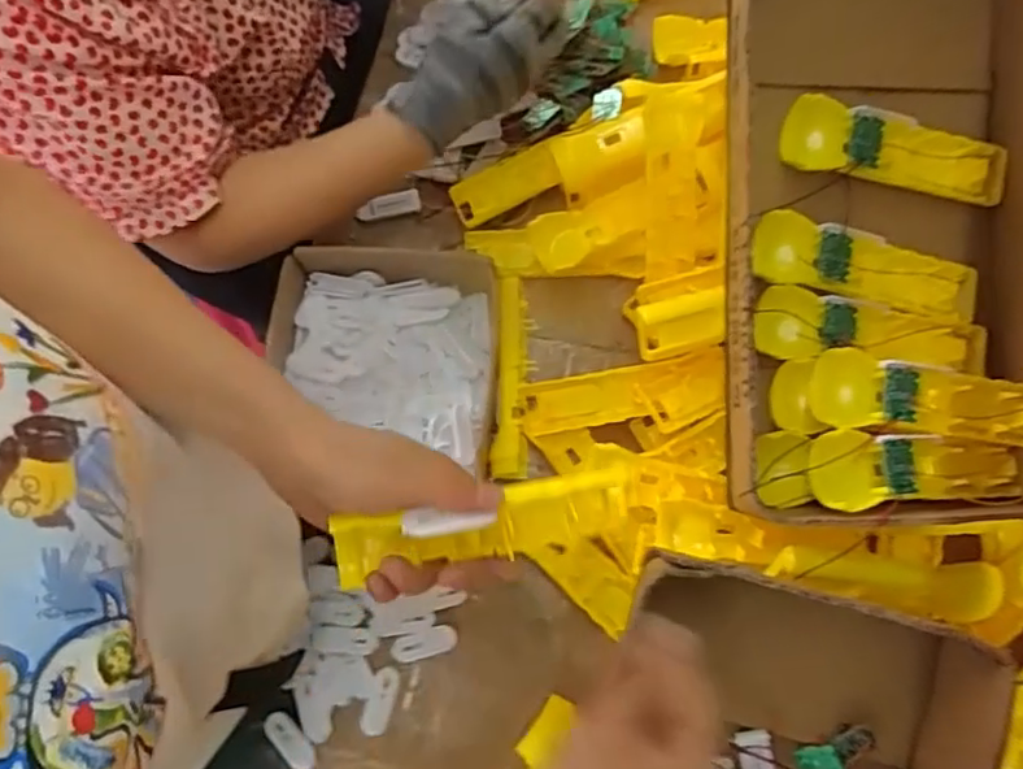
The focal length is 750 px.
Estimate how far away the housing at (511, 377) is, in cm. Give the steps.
Edges: (511, 275), (508, 480)
Physical size ~ 17.1 cm
Size in pixels = sqrt((511 - 508)**2 + (480 - 275)**2) = 205 px
Depth = focal length * physical size / size in pixels = 750 * 17.1 / 205 = 62.6 cm
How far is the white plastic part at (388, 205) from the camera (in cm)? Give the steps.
Edges: (356, 213), (421, 200)
Physical size ~ 6.1 cm
Size in pixels = sqrt((421 - 356)**2 + (213 - 200)**2) = 66 px
Depth = focal length * physical size / size in pixels = 750 * 6.1 / 66 = 69.3 cm
